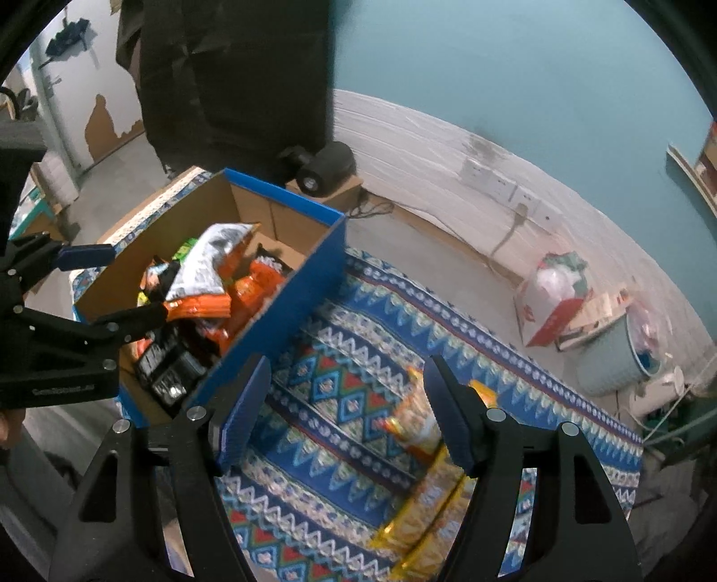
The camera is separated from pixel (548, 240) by 68 centimetres.
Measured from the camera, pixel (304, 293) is 30 centimetres away.
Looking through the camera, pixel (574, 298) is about 53 centimetres away.
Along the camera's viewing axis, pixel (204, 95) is 47 centimetres out.
